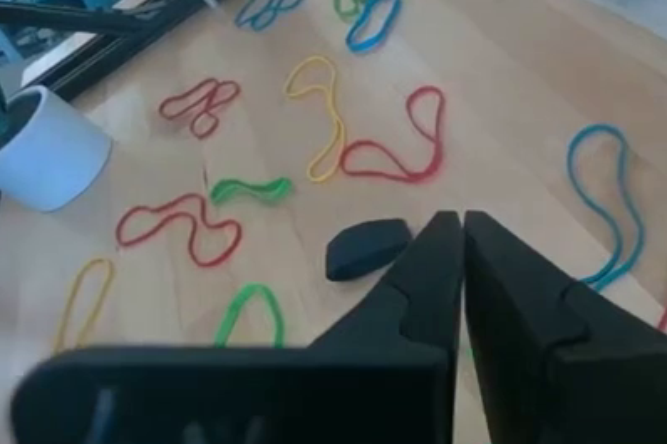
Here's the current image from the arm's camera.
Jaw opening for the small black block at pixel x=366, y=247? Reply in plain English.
26 millimetres
